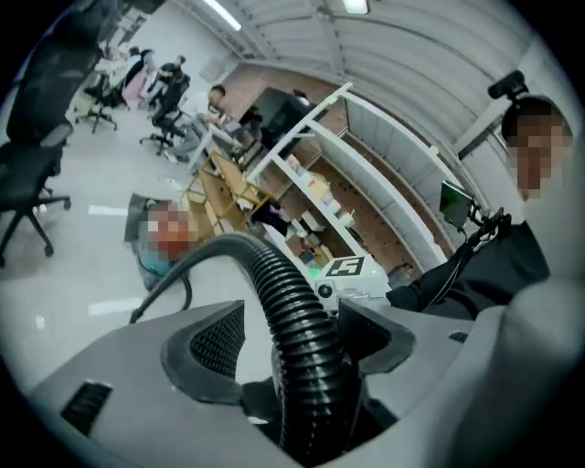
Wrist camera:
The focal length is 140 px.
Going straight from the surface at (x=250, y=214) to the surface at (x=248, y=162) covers 3.3 feet.
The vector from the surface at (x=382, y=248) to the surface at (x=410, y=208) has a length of 2.5 feet.
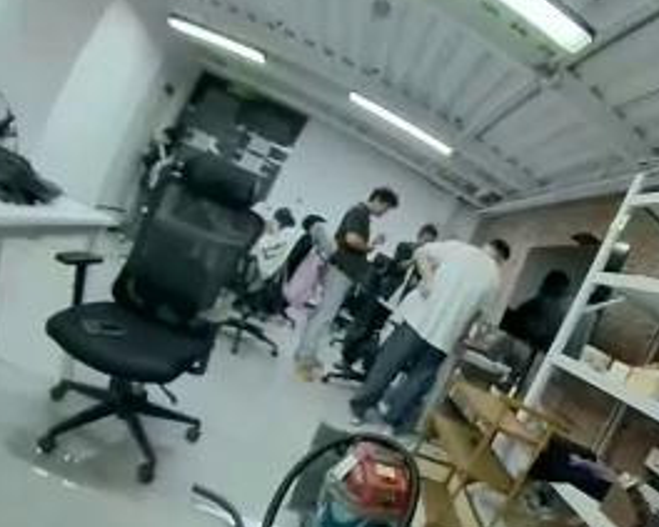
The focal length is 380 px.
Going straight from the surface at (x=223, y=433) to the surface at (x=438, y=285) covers 5.1 feet.
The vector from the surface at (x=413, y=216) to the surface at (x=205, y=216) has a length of 15.5 feet.
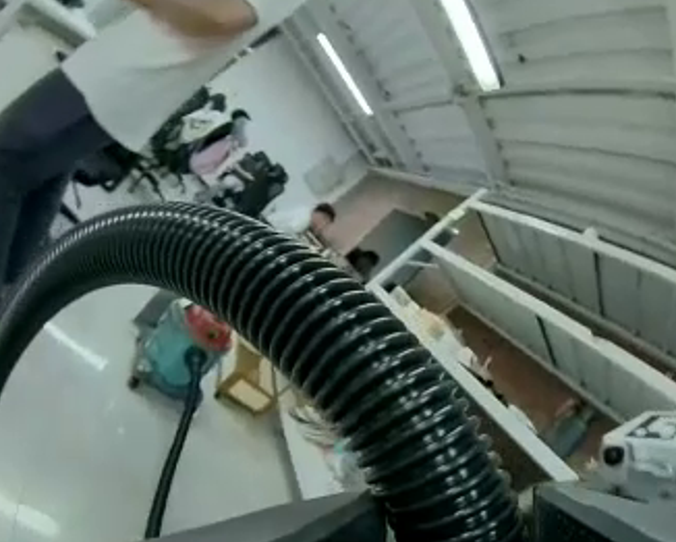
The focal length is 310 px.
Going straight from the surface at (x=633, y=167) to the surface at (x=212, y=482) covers 10.0 feet.
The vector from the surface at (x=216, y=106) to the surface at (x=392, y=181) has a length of 9.3 feet.
